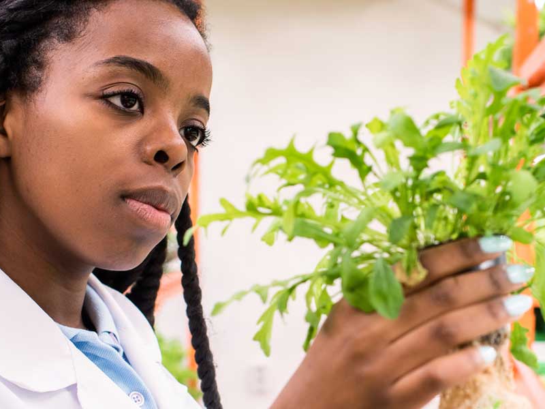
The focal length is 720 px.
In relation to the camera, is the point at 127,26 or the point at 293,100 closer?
the point at 127,26

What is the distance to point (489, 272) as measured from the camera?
2.53ft

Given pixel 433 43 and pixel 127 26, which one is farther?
pixel 433 43

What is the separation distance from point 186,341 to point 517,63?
3.55 meters

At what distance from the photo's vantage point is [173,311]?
5166 mm

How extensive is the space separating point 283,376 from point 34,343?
4549mm

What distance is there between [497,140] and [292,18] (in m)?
4.84

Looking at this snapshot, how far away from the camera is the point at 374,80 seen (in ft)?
17.4

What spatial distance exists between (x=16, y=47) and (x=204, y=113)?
0.76ft

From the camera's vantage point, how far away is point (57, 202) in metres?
0.86

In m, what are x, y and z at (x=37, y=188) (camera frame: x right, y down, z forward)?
(-0.27, -0.02, 0.87)

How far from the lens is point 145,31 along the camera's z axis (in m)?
0.87

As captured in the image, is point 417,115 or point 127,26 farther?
point 417,115

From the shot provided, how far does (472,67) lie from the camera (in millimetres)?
830

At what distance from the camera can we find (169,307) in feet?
16.6

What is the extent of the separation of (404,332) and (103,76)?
441 mm

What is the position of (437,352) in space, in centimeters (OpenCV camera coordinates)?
(18, 16, 77)

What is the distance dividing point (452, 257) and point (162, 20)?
45 cm

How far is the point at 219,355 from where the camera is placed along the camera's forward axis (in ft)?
17.6

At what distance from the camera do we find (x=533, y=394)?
75.7 inches

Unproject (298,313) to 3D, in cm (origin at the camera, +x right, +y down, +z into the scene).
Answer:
(20, 81, 532)
